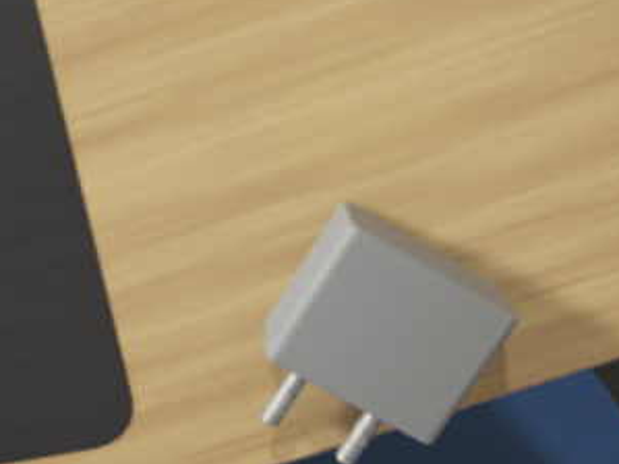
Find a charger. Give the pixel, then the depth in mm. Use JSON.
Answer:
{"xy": [384, 330], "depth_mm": 174}

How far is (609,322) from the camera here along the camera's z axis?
0.196m

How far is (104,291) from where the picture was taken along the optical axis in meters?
0.187

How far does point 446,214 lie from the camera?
0.185m

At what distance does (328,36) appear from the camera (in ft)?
0.559

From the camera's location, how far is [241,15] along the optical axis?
6.62 inches
